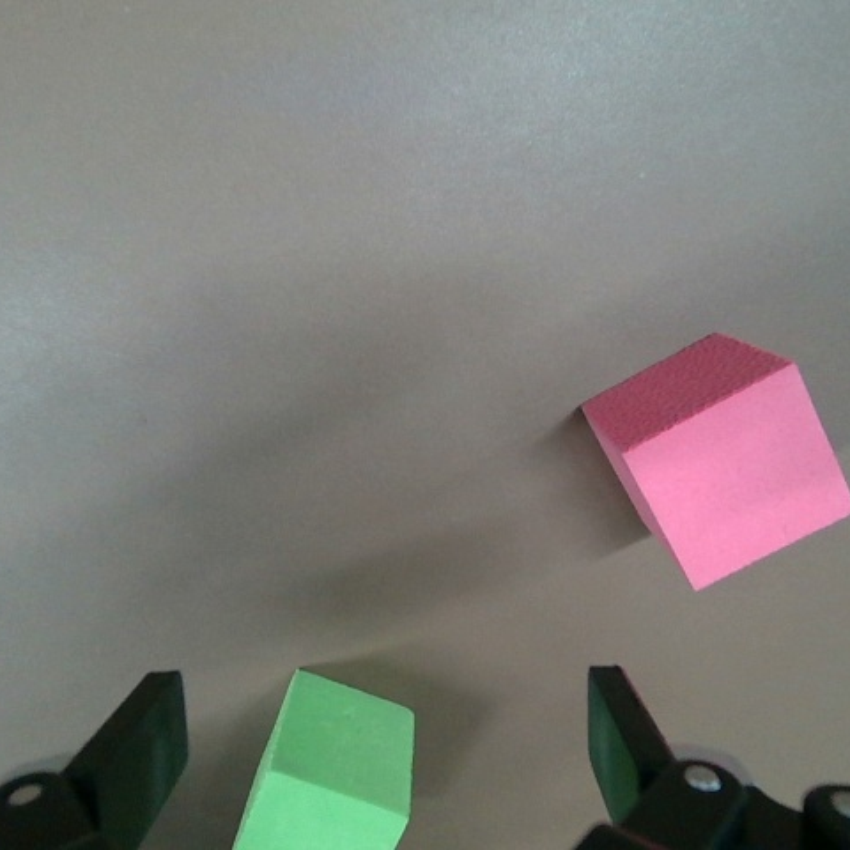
Input: Spin the picture a full turn in its own plane. Which side of the green block at (x=335, y=774) is the pink-red cube at (x=726, y=466) on then, right or left?
A: left
B: right
Output: B
Input: Suppose something hits the pink-red cube at (x=726, y=466) on the side next to the green block at (x=335, y=774). Does the pink-red cube at (x=726, y=466) move right or left in the image?
A: right
B: left
Output: A
Input: Suppose the picture is drawn on a screen starting at its top row. Which shows up first, the green block at (x=335, y=774) or the pink-red cube at (x=726, y=466)?
A: the green block
B: the pink-red cube
Output: B
